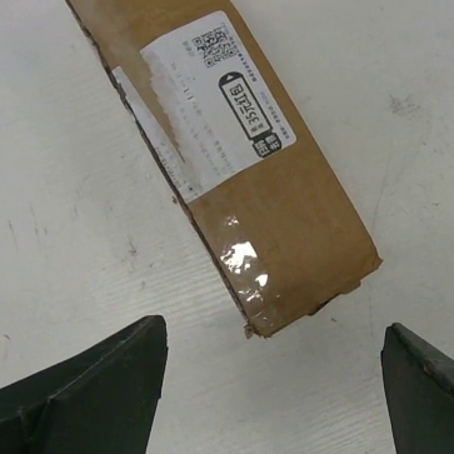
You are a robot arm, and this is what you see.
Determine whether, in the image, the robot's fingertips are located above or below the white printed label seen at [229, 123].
below
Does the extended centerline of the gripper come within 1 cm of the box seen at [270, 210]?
no
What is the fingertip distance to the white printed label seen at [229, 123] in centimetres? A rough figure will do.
13
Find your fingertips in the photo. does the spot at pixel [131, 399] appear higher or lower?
lower
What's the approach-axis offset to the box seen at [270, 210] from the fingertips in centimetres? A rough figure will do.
9
